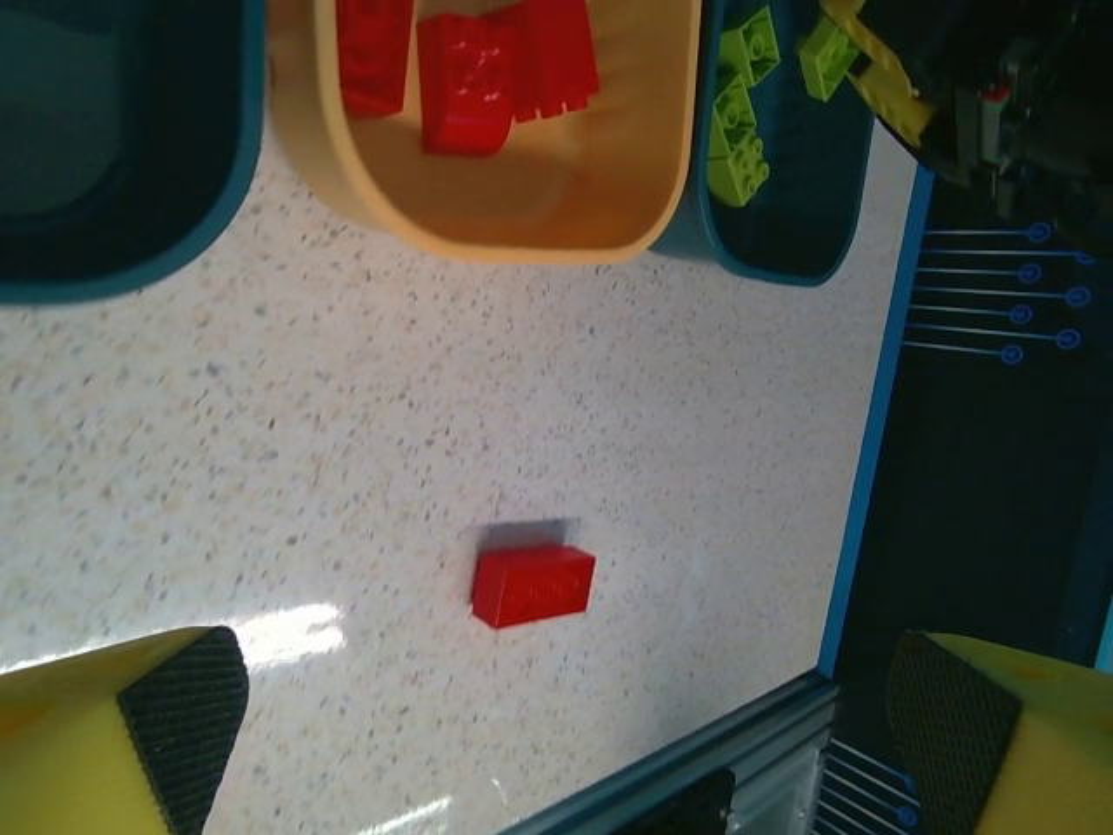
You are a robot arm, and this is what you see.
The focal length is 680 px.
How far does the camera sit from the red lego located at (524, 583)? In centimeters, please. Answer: 33.0
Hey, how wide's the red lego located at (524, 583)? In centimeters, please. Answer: 3.6
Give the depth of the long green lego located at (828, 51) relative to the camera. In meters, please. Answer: 0.290
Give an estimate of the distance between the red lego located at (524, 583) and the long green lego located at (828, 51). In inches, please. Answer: 10.9
